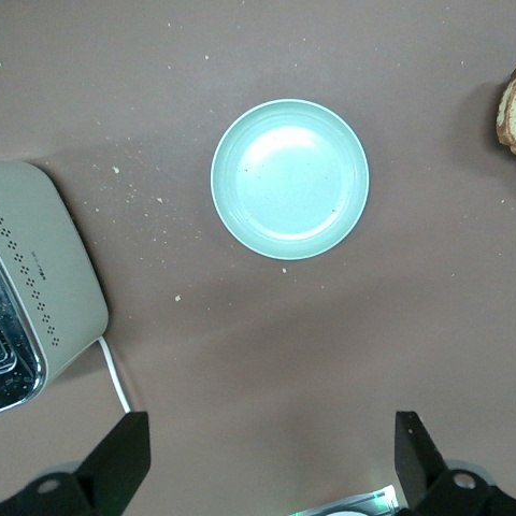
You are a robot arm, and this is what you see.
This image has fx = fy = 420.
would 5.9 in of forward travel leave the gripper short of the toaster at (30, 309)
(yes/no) yes
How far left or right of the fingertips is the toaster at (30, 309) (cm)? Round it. 25 cm left
